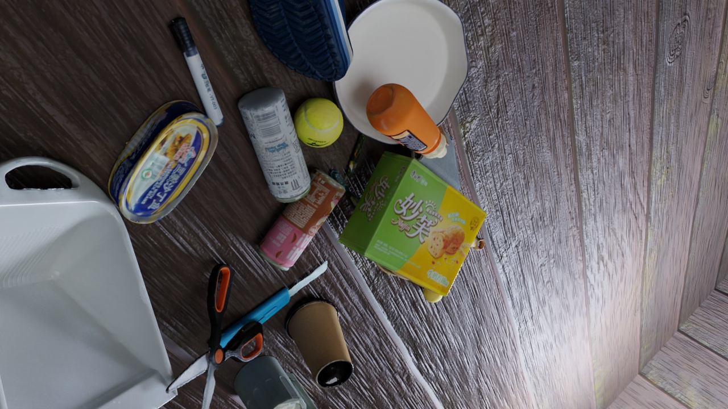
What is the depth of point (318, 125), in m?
0.657
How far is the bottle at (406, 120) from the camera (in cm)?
71.2
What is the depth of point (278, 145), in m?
0.644
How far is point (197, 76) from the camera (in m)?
0.586
